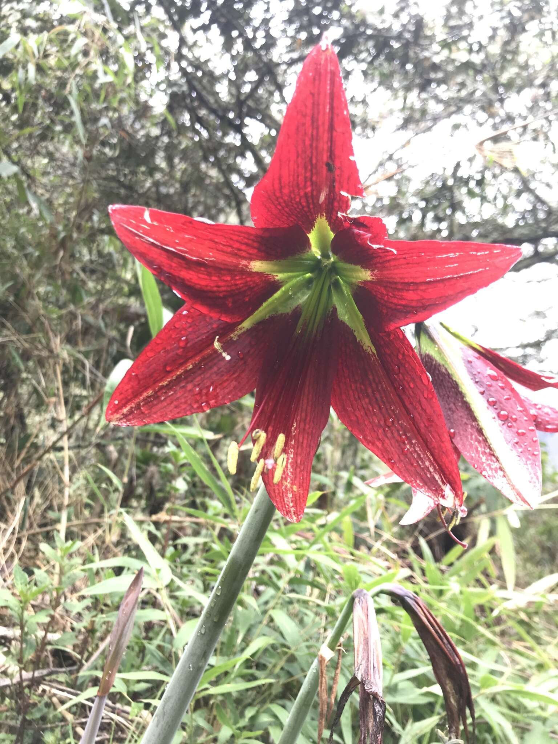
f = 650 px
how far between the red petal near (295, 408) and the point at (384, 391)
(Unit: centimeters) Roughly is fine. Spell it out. three centimetres
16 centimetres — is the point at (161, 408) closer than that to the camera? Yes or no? no
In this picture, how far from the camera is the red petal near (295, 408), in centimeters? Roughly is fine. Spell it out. twenty-two centimetres
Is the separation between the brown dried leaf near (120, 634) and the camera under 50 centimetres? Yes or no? yes
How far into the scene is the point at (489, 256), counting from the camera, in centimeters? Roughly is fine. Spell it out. eighteen centimetres
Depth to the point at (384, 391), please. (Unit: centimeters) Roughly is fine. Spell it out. twenty-one centimetres
